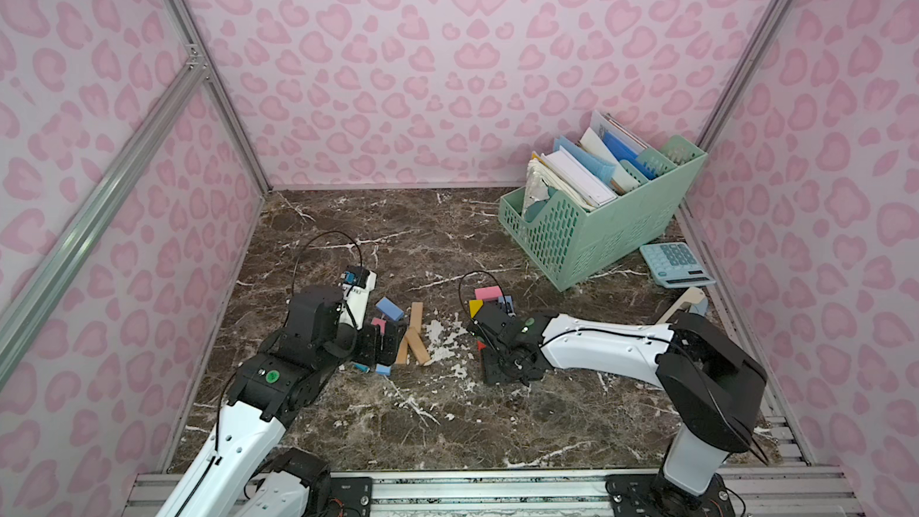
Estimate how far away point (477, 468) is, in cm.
79.1
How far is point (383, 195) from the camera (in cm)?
122.5
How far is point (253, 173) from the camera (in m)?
1.208
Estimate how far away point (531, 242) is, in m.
1.046
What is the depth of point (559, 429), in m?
0.827
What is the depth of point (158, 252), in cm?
85.8
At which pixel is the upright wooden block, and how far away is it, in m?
(417, 306), 0.986 m
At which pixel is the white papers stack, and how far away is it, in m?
(549, 170), 0.897 m
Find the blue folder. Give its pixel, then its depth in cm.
(621, 149), 99.5 cm
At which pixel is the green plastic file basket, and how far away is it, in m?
(571, 244), 0.896 m
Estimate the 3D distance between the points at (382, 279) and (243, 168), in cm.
50.3
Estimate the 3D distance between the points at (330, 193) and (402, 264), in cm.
32.9
